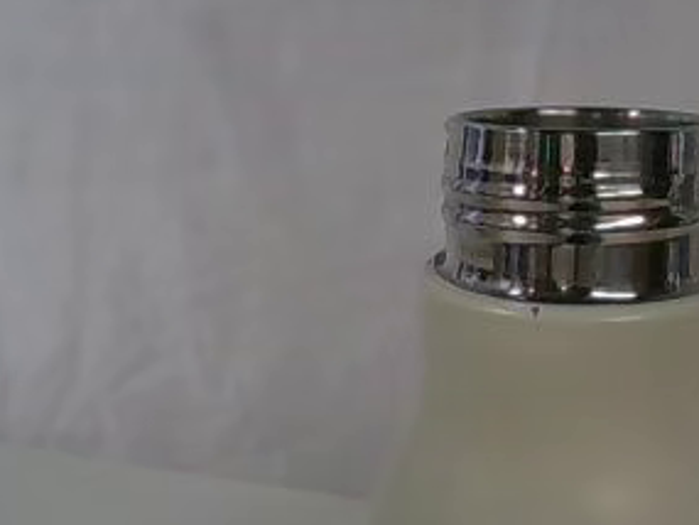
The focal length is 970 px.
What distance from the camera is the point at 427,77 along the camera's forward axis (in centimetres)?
52.5

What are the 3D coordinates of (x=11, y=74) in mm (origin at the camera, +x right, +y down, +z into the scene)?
(-195, -109, 627)

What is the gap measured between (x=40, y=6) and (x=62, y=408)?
24.9 centimetres

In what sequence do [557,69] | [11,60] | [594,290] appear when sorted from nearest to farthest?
1. [594,290]
2. [557,69]
3. [11,60]

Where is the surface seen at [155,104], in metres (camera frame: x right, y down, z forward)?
(-0.107, -0.089, 0.593)

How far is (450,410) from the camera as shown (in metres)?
0.133

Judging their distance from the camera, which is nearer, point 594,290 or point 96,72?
point 594,290

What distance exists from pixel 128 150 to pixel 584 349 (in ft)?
1.694

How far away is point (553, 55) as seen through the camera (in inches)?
19.64

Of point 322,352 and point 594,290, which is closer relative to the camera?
point 594,290

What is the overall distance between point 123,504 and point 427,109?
0.266 metres

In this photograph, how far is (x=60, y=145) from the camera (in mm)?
624

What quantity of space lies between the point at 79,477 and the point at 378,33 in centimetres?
29.9

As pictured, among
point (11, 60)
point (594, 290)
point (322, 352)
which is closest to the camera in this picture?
point (594, 290)

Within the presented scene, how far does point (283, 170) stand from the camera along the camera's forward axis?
570mm

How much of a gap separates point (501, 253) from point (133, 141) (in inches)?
19.80

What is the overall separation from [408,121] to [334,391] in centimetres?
16.8

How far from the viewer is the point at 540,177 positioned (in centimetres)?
12.3

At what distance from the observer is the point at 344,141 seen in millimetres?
551

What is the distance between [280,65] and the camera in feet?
1.832

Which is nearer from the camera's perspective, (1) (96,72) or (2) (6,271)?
(1) (96,72)

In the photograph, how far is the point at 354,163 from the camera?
55.2 centimetres

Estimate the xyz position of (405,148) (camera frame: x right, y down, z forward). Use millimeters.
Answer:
(32, -62, 538)
